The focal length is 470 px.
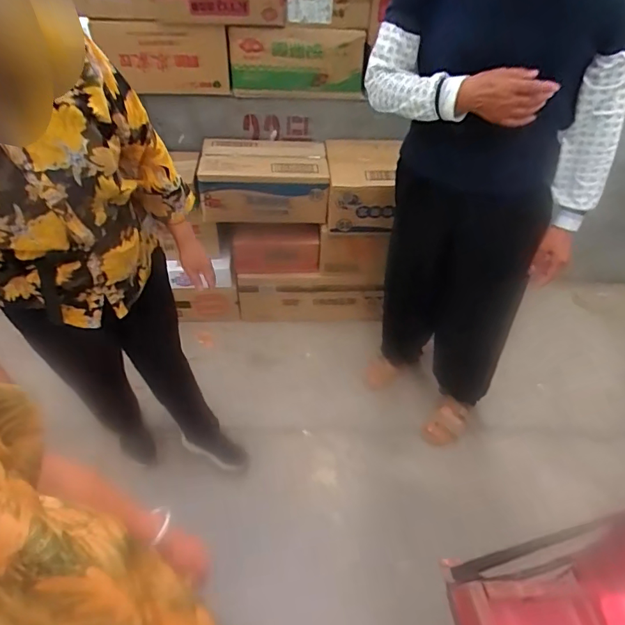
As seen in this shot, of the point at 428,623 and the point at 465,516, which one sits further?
the point at 465,516

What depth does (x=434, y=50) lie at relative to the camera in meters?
0.944

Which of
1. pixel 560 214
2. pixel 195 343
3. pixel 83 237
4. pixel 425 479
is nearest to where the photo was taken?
pixel 83 237

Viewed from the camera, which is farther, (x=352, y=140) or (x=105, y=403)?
(x=352, y=140)

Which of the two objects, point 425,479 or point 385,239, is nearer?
point 425,479

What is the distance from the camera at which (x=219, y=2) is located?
143.2 centimetres

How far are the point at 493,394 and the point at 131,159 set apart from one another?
141.7cm

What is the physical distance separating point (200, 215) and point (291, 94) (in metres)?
0.512

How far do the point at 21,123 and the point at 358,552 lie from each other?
1242mm

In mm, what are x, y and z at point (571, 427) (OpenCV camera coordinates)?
(866, 385, 1579)

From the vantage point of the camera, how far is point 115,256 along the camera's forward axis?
0.892 metres

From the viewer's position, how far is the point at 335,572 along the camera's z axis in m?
1.273

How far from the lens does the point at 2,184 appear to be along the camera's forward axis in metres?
0.714

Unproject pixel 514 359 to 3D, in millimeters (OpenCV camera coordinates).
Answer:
(816, 190, 1913)

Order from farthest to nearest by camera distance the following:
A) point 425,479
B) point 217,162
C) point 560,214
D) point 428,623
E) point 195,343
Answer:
point 195,343 → point 217,162 → point 425,479 → point 428,623 → point 560,214

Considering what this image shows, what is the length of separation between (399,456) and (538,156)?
94.4cm

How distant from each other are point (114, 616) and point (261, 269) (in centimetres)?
155.7

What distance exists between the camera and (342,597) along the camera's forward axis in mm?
1239

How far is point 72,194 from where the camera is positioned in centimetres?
75.4

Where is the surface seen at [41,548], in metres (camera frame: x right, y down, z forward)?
(-0.133, 0.116, 0.232)

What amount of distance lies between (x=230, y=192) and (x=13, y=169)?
2.763 feet

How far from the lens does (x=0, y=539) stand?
0.728 feet

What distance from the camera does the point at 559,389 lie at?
1.745 m
